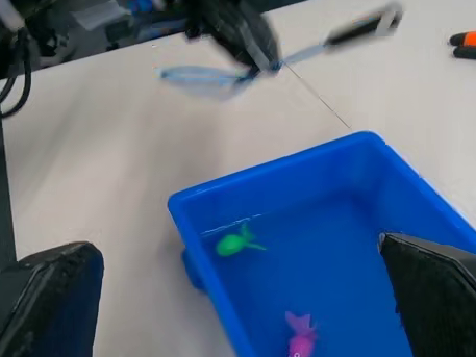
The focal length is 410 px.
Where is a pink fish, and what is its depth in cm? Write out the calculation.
Pixel: (300, 345)
Endpoints: (290, 339), (316, 336)
Size in the image = sqrt((316 - 290)^2 + (339 - 336)^2) = 26 px
Actual size ≈ 2.0 cm
Distance = focal length * actual size / size in the image = 410 * 2.0 / 26 = 31.5 cm
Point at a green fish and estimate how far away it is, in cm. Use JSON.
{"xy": [231, 244], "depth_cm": 36.8}
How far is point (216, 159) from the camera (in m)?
0.473
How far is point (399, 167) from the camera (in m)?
0.345
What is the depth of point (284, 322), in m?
0.322
